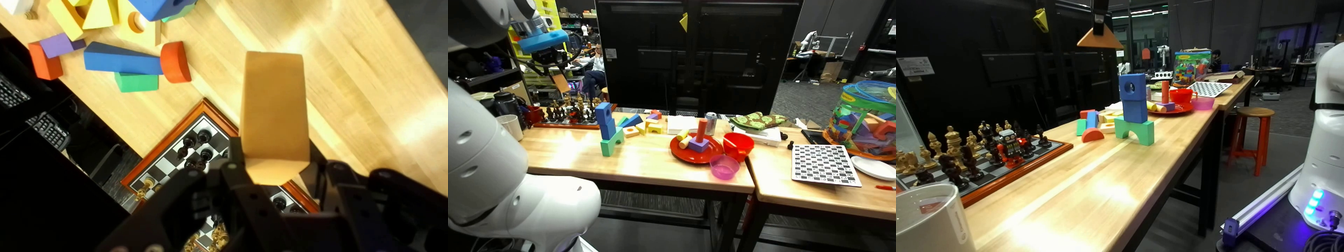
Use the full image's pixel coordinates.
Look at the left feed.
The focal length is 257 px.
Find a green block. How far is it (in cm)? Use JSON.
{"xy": [137, 82], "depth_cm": 51.6}
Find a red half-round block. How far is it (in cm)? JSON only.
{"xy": [174, 62], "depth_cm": 47.1}
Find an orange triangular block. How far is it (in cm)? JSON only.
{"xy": [274, 105], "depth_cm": 15.7}
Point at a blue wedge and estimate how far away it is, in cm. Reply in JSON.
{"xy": [122, 60], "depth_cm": 49.3}
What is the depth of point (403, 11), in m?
1.123
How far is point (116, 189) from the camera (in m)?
2.223
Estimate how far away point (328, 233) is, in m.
0.086
